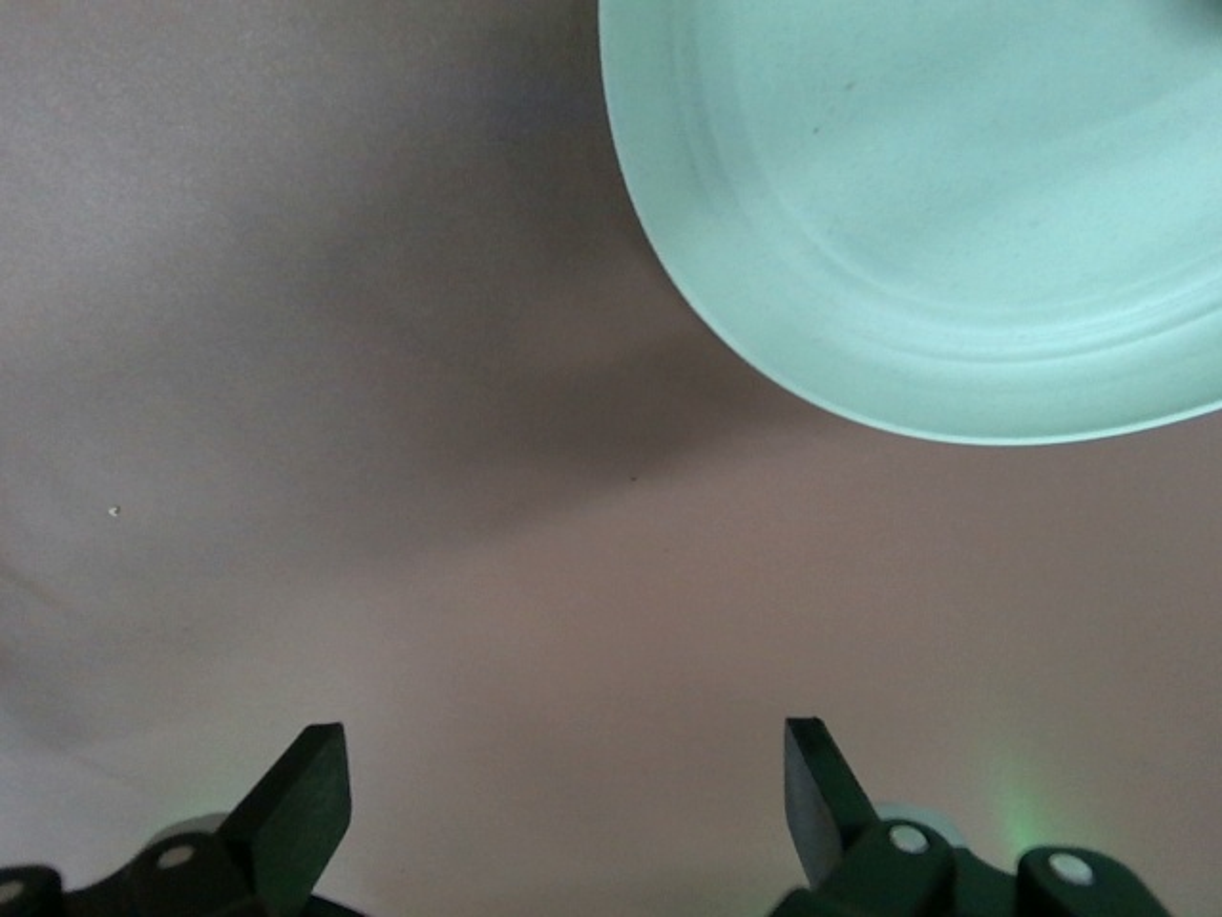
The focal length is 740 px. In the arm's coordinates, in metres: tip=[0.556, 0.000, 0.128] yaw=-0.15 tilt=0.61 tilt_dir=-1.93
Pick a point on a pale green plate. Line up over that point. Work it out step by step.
Pale green plate: at (940, 209)
Where the gripper would land: (633, 389)
Error right in the image ≈ 0.085 m
Error up in the image ≈ 0.071 m
Image right, in the arm's axes = (cos(yaw), sin(yaw)) = (cos(-0.15), sin(-0.15)) = (0.989, -0.149)
Image up, in the arm's axes = (-sin(yaw), cos(yaw)) = (0.149, 0.989)
Move = error right · image right + error up · image up = 0.085 · (0.989, -0.149) + 0.071 · (0.149, 0.989) = (0.095, 0.058) m
Goal = tip + move = (0.556, 0.000) + (0.095, 0.058) = (0.651, 0.058) m
Length of the move = √(0.095² + 0.058²) = 0.111 m
Already lined up (within 0.02 m)? 0.111 ≥ 0.02, so no
